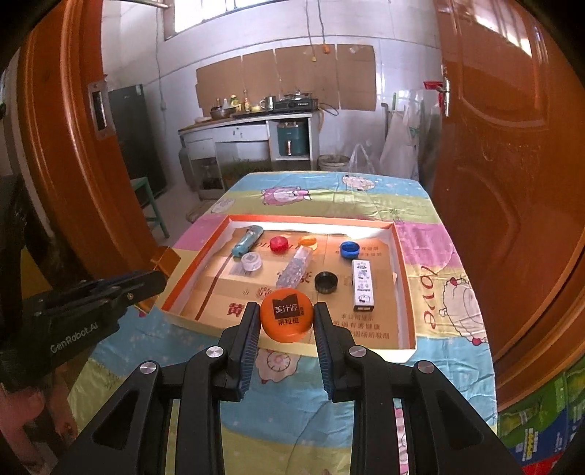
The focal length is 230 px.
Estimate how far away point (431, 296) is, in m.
0.262
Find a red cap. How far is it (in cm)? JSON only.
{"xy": [279, 244], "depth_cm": 35.9}
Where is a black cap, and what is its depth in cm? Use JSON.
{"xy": [325, 281], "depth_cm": 28.8}
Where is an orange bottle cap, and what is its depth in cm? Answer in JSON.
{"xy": [287, 310], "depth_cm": 11.9}
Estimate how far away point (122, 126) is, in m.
1.653
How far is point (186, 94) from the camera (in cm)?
189.7
